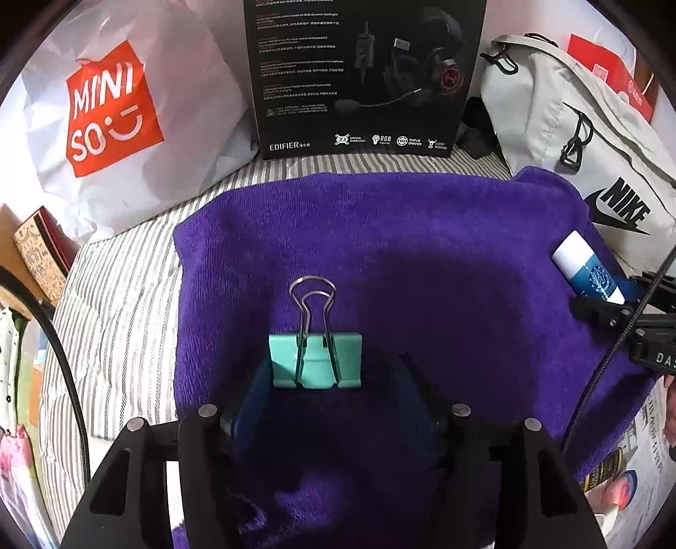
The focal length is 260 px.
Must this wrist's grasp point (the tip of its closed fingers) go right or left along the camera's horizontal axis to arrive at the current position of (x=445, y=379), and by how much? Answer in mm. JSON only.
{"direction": "right", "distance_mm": 57}

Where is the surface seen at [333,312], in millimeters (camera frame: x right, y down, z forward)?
(0, 10, 140)

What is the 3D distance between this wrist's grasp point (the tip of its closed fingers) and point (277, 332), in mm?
33

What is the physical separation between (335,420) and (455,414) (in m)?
0.058

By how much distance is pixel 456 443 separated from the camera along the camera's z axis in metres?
0.062

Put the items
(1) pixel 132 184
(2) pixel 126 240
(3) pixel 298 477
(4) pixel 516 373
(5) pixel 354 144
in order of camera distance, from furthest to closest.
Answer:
(5) pixel 354 144, (2) pixel 126 240, (1) pixel 132 184, (4) pixel 516 373, (3) pixel 298 477

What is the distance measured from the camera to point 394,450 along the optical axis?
0.102m

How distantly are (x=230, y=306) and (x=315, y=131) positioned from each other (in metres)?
0.188

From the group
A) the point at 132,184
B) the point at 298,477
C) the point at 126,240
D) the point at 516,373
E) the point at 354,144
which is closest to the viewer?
the point at 298,477

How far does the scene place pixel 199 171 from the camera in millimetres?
183

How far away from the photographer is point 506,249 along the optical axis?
0.167 m

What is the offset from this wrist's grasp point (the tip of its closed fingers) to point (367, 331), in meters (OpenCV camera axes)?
(0.018, -0.015, 0.004)

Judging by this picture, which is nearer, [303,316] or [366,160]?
[303,316]

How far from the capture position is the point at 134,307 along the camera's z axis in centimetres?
14.7

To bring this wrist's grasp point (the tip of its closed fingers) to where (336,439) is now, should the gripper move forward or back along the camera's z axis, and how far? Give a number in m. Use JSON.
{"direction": "back", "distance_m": 0.025}

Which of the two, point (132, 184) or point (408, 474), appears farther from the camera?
point (132, 184)

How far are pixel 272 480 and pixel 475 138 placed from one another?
386 mm

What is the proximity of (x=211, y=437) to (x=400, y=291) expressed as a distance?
0.122m

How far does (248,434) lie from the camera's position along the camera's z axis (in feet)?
0.250

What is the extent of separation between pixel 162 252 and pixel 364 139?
0.699ft

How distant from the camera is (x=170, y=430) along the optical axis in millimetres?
66

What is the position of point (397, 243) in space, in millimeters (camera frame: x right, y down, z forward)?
(42, -34, 166)

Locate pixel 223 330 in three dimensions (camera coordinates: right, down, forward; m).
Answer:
(-0.050, 0.017, 0.111)

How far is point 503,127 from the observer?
209mm

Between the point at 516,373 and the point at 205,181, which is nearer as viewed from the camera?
the point at 516,373

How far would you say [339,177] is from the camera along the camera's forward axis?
0.154 metres

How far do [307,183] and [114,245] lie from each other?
0.644 feet
